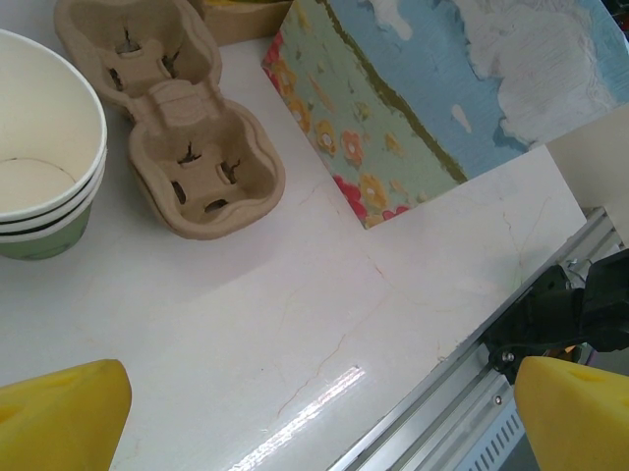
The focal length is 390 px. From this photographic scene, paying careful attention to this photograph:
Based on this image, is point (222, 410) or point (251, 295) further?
point (251, 295)

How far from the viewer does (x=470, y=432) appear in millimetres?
404

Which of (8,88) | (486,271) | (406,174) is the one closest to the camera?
(8,88)

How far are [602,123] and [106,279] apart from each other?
0.746 meters

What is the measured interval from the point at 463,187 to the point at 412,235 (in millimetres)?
121

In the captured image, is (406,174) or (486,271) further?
(486,271)

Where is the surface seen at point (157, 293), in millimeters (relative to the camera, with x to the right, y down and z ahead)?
(-123, 46, 301)

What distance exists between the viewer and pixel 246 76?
39.6 centimetres

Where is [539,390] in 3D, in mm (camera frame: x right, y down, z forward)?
(49, 34, 85)

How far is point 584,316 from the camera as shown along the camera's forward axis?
15.69 inches

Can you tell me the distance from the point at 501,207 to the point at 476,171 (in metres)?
0.308

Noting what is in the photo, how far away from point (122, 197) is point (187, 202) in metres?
0.051

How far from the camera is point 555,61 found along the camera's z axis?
20.1 centimetres

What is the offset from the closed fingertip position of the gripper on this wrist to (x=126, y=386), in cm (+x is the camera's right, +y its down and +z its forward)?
(-4.8, 0.3, 0.2)

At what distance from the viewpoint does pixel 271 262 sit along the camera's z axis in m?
0.353

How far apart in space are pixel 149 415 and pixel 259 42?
1.219ft

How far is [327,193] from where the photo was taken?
403mm

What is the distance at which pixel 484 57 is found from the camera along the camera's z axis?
0.747 ft

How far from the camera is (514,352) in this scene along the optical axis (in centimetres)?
45.0

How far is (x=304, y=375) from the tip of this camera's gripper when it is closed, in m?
0.261

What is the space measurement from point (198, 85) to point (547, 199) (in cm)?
54.0

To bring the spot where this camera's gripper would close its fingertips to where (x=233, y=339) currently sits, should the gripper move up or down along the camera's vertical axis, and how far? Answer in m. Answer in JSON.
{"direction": "down", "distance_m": 0.051}

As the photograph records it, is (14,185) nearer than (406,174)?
Yes

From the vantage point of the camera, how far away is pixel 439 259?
0.451 m

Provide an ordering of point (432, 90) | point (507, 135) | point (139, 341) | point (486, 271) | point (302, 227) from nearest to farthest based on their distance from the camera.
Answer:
point (507, 135) → point (432, 90) → point (139, 341) → point (302, 227) → point (486, 271)

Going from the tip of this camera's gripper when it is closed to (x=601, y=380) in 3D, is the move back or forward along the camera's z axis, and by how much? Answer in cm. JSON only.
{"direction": "back", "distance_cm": 1.7}

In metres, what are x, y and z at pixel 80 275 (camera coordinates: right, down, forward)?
(-0.172, 0.029, 0.280)
